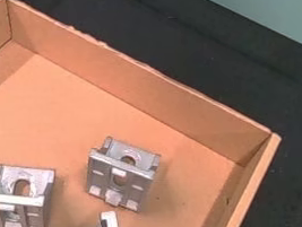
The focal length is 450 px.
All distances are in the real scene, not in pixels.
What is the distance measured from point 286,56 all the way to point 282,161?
0.322 ft

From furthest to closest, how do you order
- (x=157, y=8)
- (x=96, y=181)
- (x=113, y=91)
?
(x=157, y=8), (x=113, y=91), (x=96, y=181)

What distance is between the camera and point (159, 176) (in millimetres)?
277

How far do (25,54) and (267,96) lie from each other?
177 mm

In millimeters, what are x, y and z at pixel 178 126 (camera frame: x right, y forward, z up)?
(17, 297, -9)

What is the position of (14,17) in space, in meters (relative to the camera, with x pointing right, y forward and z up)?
(-0.096, 0.303, 0.068)

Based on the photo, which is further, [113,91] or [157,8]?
[157,8]

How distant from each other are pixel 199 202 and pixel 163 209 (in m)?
0.02

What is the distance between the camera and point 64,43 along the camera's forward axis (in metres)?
0.30

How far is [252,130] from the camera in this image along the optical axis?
0.27 meters

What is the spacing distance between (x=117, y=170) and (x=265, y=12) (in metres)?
0.53

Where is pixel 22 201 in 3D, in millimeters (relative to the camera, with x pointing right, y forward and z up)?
(-60, 205, -42)

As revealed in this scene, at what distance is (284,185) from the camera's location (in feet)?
0.96

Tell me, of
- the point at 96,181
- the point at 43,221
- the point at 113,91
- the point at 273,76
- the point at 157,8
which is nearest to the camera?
the point at 43,221

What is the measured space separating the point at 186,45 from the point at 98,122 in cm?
10.3

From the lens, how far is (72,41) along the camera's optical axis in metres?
0.29

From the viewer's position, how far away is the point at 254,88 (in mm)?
337

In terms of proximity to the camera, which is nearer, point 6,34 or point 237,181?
point 237,181

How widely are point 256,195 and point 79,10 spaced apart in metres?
0.19

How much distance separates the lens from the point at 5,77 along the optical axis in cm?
30.0

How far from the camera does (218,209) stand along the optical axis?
0.27 meters

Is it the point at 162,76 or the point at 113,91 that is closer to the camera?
the point at 162,76

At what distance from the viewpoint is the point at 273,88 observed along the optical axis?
0.34 meters
